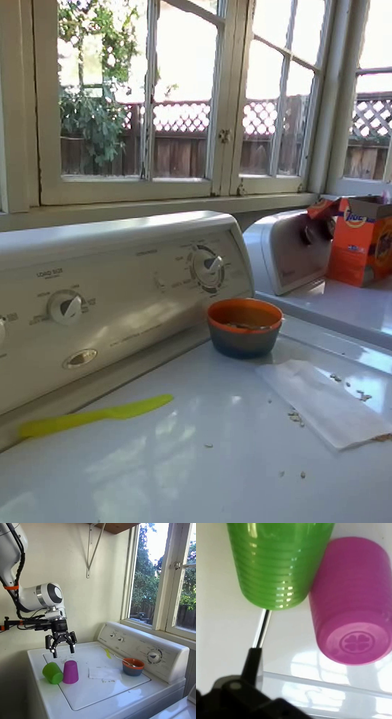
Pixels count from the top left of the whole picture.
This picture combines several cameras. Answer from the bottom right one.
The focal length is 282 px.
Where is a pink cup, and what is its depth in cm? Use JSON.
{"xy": [353, 592], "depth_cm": 19.6}
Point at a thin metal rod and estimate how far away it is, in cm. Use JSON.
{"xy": [263, 628], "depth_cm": 31.9}
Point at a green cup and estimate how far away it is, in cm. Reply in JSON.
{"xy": [282, 557], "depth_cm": 17.1}
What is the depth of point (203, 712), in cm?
10.9
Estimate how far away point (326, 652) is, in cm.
20.8
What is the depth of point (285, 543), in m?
0.162
